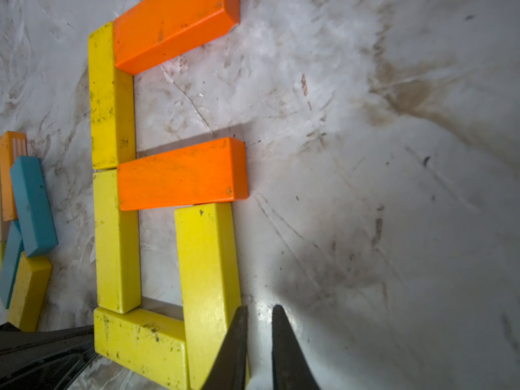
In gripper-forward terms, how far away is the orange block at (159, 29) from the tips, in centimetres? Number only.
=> 8.6
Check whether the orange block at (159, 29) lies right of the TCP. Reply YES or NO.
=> NO.
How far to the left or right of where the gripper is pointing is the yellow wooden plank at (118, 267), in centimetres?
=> left: 9.3
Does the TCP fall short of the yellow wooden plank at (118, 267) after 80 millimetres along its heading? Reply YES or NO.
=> NO.
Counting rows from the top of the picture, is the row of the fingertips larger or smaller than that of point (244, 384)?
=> Smaller.
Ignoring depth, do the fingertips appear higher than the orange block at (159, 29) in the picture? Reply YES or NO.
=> NO.
